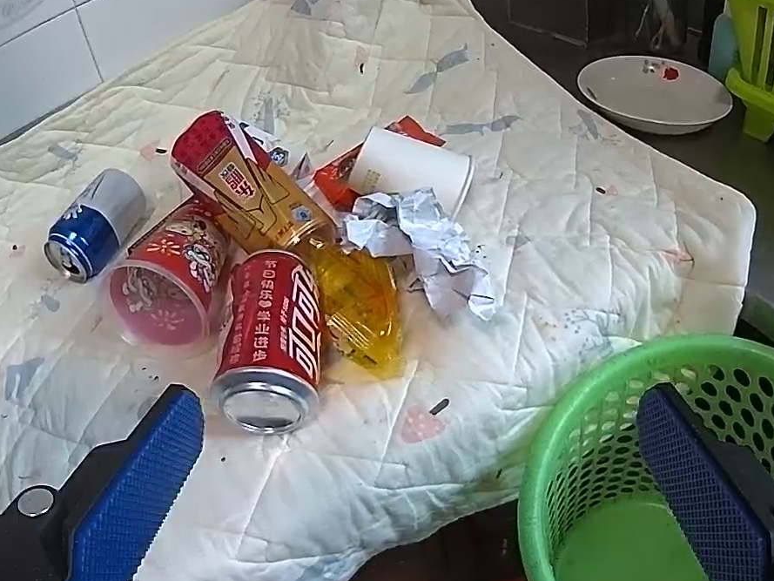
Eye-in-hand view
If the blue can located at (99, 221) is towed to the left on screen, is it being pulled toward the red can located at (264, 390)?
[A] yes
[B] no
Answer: [B] no
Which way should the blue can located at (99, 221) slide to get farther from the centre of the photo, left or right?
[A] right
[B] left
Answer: [B] left
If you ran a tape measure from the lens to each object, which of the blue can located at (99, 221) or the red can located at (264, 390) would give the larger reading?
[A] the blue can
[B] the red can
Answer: [A] the blue can
